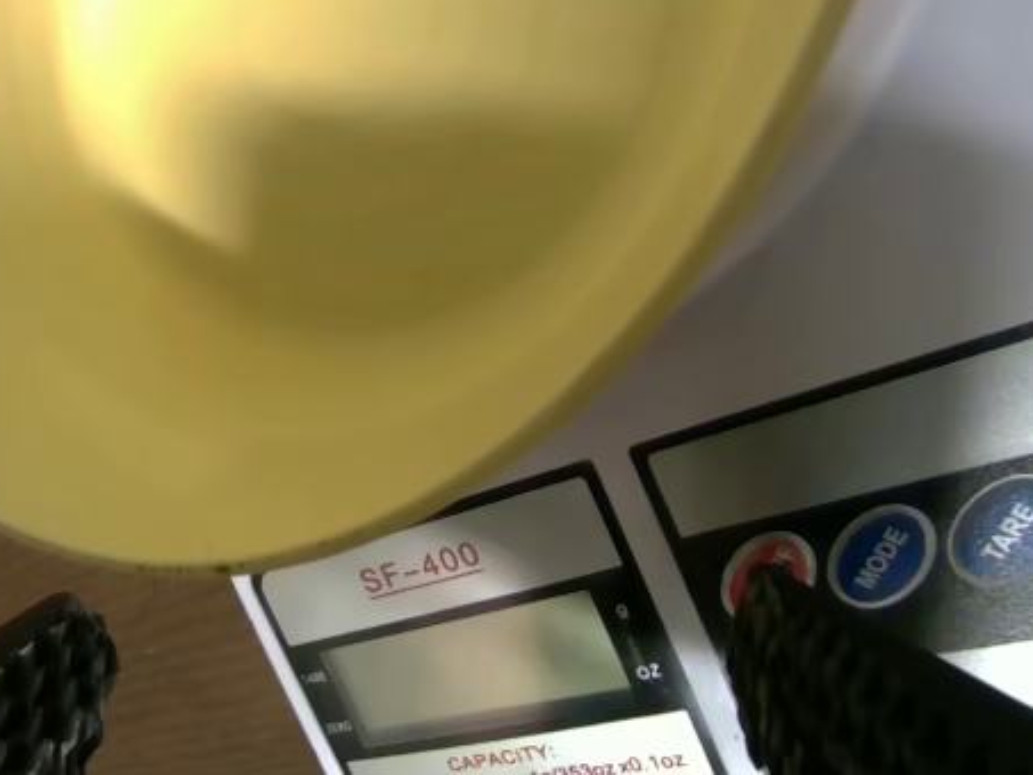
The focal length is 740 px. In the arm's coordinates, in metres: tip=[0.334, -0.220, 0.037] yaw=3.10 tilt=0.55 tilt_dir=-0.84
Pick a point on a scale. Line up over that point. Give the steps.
Scale: at (867, 422)
Going straight down, the gripper lands at: (473, 566)
Offset right in the image: about 0.054 m
Offset up in the image: about 0.027 m
Image right, in the arm's axes = (cos(yaw), sin(yaw)) = (cos(3.10), sin(3.10)) = (-0.999, 0.042)
Image up, in the arm's axes = (-sin(yaw), cos(yaw)) = (-0.042, -0.999)
Move = offset right * image right + offset up * image up = 0.054 * (-0.999, 0.042) + 0.027 * (-0.042, -0.999) = (-0.055, -0.025) m
Goal = tip + move = (0.334, -0.220) + (-0.055, -0.025) = (0.279, -0.245) m
Distance to move = sqrt((-0.055)^2 + (-0.025)^2) = 0.060 m
Already lined up (within 0.02 m)? 0.060 >= 0.02, so no
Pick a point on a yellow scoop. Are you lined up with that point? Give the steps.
Yellow scoop: at (222, 226)
Going straight down, the gripper lands at: (473, 566)
Offset right in the image: about -0.034 m
Offset up in the image: about 0.053 m
Image right, in the arm's axes = (cos(yaw), sin(yaw)) = (cos(3.10), sin(3.10)) = (-0.999, 0.042)
Image up, in the arm's axes = (-sin(yaw), cos(yaw)) = (-0.042, -0.999)
Move = offset right * image right + offset up * image up = -0.034 * (-0.999, 0.042) + 0.053 * (-0.042, -0.999) = (0.032, -0.054) m
Goal = tip + move = (0.334, -0.220) + (0.032, -0.054) = (0.366, -0.274) m
Distance to move = sqrt(0.032^2 + (-0.054)^2) = 0.063 m
Lined up (within 0.02 m)? 0.063 >= 0.02, so no
